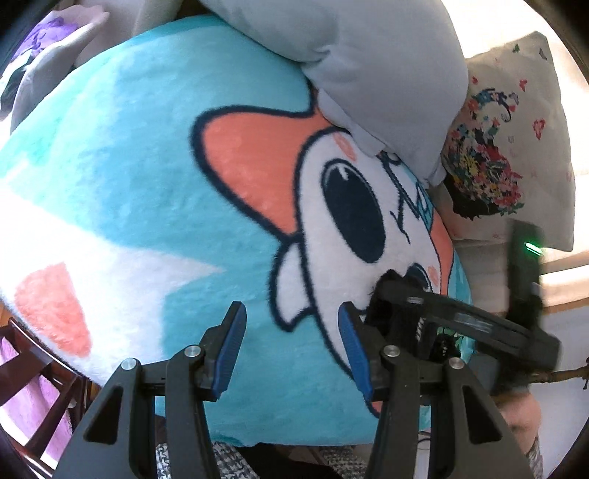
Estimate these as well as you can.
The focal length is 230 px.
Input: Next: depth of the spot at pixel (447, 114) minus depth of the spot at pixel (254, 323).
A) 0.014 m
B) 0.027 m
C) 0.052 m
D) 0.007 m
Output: C)
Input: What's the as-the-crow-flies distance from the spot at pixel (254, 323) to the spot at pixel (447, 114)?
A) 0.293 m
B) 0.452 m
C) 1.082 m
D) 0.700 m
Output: A)
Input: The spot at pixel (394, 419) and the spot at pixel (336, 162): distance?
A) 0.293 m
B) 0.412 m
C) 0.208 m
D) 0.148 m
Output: C)
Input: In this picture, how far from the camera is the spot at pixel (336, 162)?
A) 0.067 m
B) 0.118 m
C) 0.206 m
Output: C)
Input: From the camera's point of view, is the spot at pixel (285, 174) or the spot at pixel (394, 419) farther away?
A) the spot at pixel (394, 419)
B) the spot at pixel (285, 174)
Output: B)
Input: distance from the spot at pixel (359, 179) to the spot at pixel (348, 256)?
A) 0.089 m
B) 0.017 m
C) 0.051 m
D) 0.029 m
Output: A)
